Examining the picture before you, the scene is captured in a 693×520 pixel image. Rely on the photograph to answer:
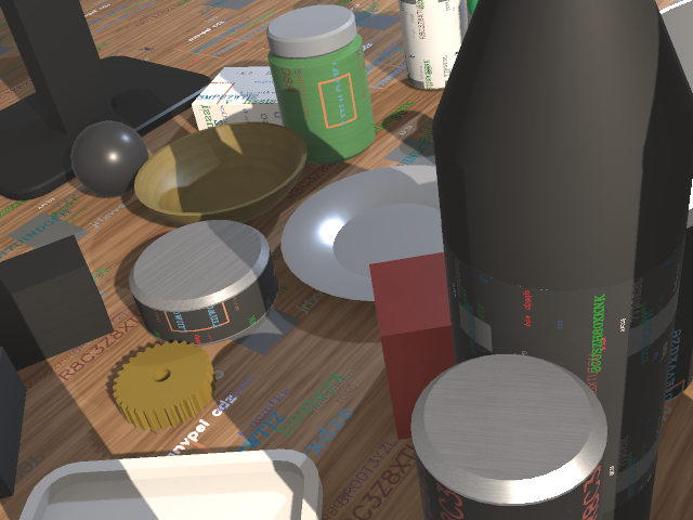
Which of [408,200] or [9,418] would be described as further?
[408,200]

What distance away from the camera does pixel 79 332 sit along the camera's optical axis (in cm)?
47.6

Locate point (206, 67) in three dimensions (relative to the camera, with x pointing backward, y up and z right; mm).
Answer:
(-791, 189, -138)

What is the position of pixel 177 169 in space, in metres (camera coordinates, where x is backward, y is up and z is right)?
(-0.601, 0.068, -0.127)

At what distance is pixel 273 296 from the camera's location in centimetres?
47.7

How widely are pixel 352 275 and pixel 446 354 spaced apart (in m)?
0.138

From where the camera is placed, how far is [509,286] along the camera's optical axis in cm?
23.8

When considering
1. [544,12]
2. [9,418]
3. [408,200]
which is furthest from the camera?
[408,200]

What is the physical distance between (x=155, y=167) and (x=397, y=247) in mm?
202

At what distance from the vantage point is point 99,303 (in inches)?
18.61

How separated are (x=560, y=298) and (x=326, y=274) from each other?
0.847 feet

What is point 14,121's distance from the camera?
28.87 inches

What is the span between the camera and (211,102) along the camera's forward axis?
660 mm

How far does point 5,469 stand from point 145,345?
0.106m

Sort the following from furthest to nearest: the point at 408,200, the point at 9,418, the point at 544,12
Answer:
the point at 408,200, the point at 9,418, the point at 544,12

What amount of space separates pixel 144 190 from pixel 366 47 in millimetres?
303

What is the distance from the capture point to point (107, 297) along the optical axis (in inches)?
20.29

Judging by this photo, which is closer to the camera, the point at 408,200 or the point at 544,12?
the point at 544,12

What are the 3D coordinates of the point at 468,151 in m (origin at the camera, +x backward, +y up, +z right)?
(-0.222, 0.030, 0.034)

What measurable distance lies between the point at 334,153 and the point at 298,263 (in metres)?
0.133

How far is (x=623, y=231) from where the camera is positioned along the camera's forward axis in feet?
0.720

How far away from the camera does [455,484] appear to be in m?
0.208
